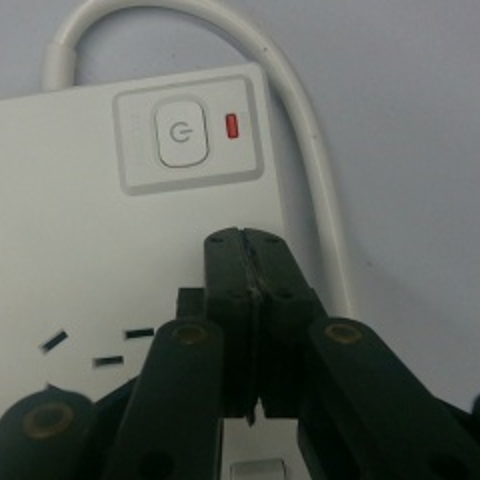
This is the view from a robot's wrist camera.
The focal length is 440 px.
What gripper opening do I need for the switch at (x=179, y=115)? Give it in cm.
Roughly 1.3 centimeters.
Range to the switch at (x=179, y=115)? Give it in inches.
It's roughly 4.5 inches from the lens.
